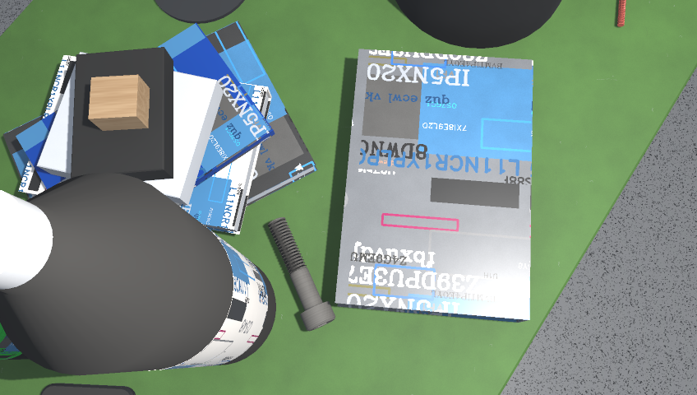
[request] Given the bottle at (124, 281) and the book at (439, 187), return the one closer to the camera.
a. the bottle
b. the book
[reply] a
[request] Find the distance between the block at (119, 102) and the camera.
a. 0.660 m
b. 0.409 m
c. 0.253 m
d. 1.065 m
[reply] b
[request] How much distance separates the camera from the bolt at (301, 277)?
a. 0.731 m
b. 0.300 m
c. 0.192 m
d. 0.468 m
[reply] d
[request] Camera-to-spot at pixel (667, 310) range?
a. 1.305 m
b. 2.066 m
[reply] a
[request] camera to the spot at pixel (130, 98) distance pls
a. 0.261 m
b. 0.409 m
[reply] b
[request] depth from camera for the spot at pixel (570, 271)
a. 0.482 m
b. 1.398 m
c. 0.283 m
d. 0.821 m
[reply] a
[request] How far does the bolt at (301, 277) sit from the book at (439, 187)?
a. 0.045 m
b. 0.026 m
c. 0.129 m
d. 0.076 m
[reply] c
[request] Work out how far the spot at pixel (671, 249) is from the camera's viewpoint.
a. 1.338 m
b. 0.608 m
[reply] a
